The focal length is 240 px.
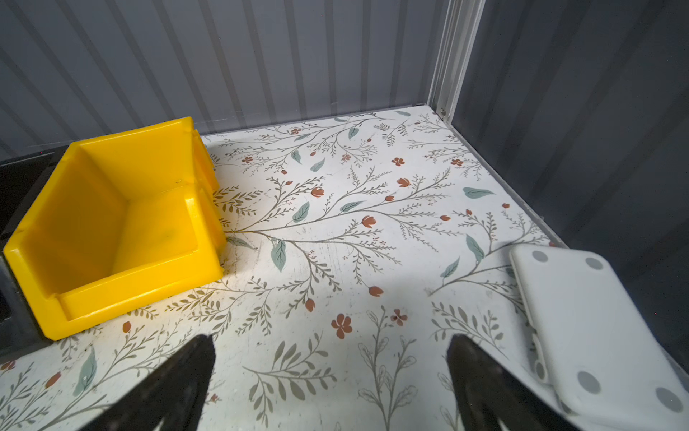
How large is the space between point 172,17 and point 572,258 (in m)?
0.516

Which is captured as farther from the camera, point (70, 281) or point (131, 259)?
point (131, 259)

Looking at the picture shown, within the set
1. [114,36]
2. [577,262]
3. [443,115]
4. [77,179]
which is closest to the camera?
[577,262]

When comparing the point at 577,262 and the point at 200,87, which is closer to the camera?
the point at 577,262

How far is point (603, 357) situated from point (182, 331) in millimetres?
291

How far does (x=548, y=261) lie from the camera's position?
0.620 ft

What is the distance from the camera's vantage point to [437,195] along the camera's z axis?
280mm

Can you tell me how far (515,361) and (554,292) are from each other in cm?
5.4

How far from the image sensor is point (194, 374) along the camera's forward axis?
0.083 metres

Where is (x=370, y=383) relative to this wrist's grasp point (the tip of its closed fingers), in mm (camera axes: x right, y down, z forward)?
(24, 60, 72)

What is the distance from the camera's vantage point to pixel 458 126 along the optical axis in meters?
0.436

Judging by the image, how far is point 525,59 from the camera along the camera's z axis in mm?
289

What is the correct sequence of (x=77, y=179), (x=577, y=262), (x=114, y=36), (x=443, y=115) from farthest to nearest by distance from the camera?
(x=443, y=115) > (x=114, y=36) > (x=77, y=179) > (x=577, y=262)

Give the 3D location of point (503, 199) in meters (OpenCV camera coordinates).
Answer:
(0.188, -0.012, 0.268)

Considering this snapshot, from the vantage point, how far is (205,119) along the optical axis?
1.408 ft

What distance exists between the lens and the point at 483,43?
0.349 meters

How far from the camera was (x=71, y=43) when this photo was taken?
333mm

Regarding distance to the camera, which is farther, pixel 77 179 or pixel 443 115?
pixel 443 115

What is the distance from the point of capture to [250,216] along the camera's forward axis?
27.6 cm

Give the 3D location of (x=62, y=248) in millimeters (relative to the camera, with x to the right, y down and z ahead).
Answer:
(-211, 27, 187)

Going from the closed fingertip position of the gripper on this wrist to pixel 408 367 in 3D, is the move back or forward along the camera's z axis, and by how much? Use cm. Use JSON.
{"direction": "forward", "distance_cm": 7.7}

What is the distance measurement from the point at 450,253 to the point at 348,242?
98mm

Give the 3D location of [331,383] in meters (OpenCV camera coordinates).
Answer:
(-0.002, 0.112, 0.168)

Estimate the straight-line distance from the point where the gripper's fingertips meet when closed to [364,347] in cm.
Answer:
10.0

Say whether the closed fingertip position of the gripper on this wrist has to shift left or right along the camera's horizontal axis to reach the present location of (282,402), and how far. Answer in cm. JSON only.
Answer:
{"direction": "left", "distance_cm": 3.6}

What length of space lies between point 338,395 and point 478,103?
41.5 cm

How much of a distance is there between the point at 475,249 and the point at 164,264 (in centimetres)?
27.1
